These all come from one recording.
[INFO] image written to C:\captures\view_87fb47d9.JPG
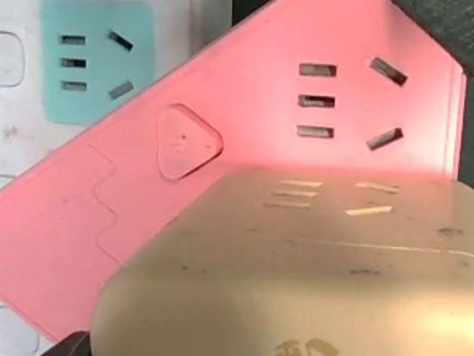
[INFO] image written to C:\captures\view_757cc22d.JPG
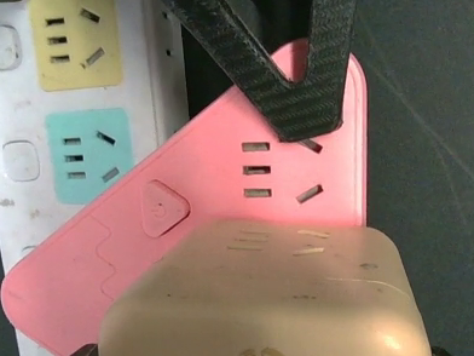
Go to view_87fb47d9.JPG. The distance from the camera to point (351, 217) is 9.8 cm.
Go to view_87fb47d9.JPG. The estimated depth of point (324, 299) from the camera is 7.4 cm.
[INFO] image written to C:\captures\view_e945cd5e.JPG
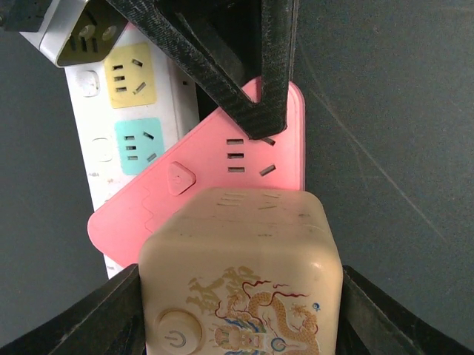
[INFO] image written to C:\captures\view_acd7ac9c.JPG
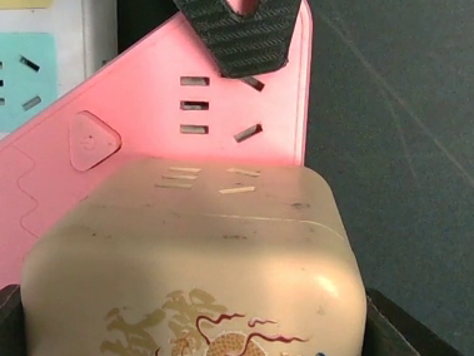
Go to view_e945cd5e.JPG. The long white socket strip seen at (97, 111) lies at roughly 18.5 cm from the camera.
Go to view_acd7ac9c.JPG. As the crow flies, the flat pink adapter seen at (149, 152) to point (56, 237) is 5.4 cm.
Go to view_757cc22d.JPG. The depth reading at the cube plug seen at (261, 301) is 7.6 cm.
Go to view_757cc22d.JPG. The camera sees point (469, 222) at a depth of 16.9 cm.
